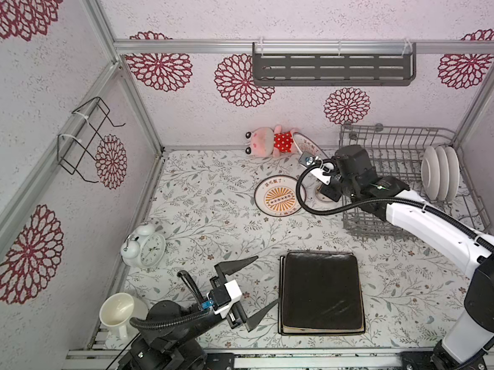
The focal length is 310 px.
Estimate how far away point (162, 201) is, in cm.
108.0
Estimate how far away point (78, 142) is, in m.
0.765
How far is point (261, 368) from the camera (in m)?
0.769
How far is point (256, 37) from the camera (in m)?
0.933
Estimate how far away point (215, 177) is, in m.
1.144
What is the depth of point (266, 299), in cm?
86.2
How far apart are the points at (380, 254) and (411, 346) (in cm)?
25.5
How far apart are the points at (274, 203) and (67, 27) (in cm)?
73.4
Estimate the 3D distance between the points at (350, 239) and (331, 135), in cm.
42.5
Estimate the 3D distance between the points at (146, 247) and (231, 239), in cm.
24.1
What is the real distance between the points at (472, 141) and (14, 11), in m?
1.386
